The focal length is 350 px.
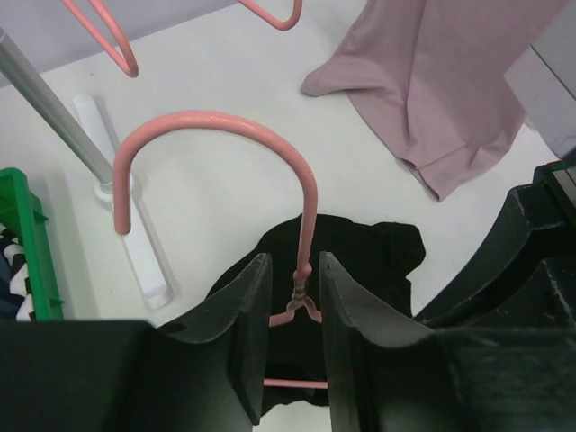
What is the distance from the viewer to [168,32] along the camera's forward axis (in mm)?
646

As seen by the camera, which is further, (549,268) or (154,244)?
(154,244)

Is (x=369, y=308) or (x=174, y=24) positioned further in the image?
(x=174, y=24)

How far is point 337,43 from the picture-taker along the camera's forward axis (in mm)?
635

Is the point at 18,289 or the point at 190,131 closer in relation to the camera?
the point at 18,289

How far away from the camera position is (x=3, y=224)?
0.487 meters

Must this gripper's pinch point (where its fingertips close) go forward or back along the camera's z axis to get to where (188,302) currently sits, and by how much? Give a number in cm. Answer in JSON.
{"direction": "forward", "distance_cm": 29.3}

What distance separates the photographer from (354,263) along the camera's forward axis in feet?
1.403

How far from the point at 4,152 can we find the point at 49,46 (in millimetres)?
196

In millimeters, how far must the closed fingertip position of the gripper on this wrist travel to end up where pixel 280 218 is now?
343

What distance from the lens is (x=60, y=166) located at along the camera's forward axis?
1.724ft

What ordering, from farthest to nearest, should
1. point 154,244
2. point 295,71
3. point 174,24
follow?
point 174,24, point 295,71, point 154,244

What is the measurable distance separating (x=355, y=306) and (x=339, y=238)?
355 millimetres

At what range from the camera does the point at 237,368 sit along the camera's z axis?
0.226 ft

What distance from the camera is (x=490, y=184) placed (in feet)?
1.687

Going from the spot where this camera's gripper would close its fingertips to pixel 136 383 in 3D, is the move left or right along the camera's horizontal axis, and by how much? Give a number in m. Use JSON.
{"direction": "left", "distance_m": 0.017}

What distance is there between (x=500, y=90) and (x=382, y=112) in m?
0.167

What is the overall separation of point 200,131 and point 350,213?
0.878 ft

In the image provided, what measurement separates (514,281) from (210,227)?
0.407 metres

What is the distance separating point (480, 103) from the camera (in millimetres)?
501

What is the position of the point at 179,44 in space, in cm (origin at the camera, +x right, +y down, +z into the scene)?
(-20.6, -31.3, 63.4)

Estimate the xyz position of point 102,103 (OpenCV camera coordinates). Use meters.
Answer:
(-0.315, -0.186, 0.576)

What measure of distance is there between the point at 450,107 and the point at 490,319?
48.1 cm

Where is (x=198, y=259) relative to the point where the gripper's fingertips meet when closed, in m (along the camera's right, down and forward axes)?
(-0.126, 0.038, 0.317)

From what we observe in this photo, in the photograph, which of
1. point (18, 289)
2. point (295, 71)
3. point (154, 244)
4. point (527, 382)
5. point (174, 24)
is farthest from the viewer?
point (174, 24)

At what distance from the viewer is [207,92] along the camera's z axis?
587mm

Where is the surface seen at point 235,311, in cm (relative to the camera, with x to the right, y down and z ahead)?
(-1.4, 2.3, 8.5)
